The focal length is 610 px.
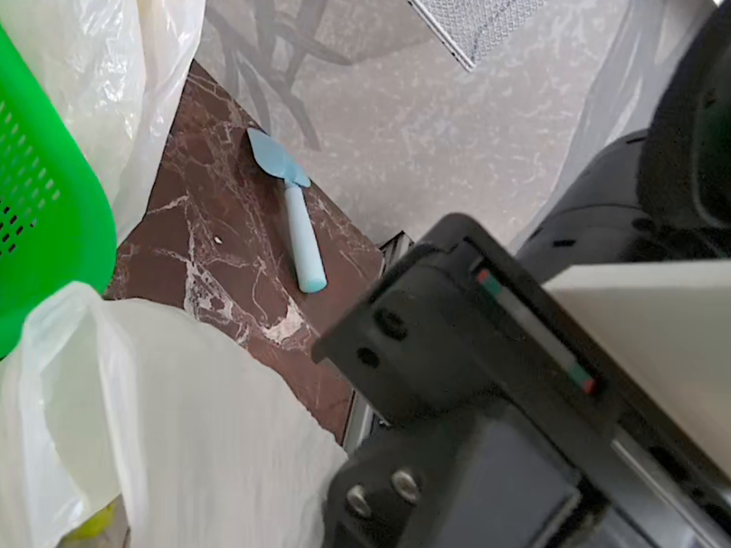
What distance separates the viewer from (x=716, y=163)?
16.6 centimetres

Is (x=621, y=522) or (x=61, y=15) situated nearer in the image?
(x=621, y=522)

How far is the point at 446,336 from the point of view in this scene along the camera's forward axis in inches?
4.94

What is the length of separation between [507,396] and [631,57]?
644mm

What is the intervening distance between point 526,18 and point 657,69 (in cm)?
15.1

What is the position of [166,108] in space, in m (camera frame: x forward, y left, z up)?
(0.375, 0.128, 0.099)

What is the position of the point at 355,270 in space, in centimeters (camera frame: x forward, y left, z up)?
(68.6, 1.9, 0.2)

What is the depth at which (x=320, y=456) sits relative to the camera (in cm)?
15.5

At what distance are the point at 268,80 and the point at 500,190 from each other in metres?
0.30

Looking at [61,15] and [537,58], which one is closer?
[61,15]

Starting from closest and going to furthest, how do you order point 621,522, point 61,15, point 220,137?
point 621,522
point 61,15
point 220,137

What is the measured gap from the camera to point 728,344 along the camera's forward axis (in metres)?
0.11

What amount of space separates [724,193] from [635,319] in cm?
6.0

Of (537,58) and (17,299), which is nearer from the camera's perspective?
(17,299)

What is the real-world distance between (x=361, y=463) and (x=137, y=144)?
0.28 m

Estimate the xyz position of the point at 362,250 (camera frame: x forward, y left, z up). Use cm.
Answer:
(72.1, 1.2, 2.3)

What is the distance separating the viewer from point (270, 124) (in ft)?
2.50

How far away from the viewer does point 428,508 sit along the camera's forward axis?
0.12 metres

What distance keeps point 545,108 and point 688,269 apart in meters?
0.65

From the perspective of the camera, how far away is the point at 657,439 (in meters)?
0.14

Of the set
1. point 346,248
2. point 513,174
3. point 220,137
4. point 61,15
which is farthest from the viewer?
point 513,174

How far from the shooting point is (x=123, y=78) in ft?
1.12

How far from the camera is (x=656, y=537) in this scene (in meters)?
0.12
